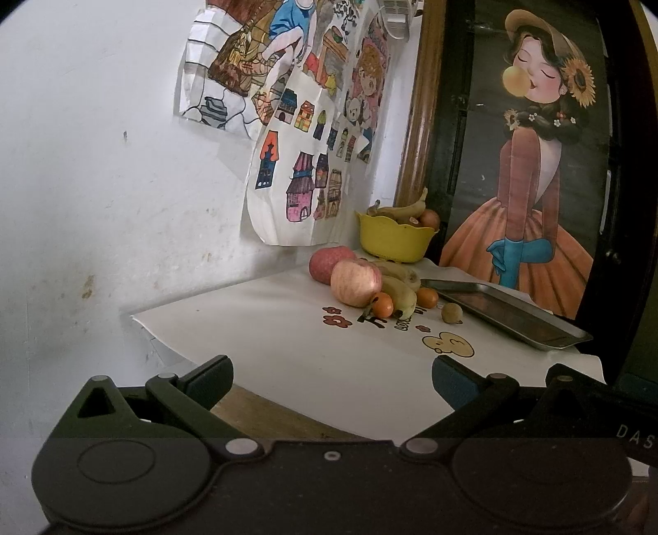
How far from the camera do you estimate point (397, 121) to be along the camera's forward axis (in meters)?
0.824

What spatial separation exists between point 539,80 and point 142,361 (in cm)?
139.7

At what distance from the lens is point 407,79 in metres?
0.781

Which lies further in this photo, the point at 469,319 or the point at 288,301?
the point at 469,319

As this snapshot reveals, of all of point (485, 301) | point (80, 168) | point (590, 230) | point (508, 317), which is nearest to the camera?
point (80, 168)

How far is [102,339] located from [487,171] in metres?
1.139

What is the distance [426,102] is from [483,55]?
0.458m

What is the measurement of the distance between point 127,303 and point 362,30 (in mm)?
668

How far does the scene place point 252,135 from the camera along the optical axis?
1.087 feet

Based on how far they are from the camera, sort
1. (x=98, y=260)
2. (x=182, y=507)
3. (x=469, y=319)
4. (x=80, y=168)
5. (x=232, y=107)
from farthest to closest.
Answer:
(x=469, y=319) > (x=232, y=107) > (x=98, y=260) > (x=80, y=168) > (x=182, y=507)

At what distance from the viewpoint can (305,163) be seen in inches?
18.26

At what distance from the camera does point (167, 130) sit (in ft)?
0.723

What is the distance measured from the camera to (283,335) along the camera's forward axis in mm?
269

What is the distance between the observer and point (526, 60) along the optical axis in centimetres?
77.2

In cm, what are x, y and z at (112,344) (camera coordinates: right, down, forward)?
(-19.8, 5.5, 22.3)

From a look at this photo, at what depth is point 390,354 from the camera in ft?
0.901

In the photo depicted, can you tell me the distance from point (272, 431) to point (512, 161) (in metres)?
1.123

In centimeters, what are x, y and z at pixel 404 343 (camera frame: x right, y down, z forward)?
(7.4, 6.1, 30.5)

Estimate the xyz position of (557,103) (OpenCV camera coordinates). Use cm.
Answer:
(84.9, -67.9, 77.3)

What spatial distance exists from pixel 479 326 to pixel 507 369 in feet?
0.407

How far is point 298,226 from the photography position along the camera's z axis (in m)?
0.490

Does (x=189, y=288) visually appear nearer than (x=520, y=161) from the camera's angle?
Yes

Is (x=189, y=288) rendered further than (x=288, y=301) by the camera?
No
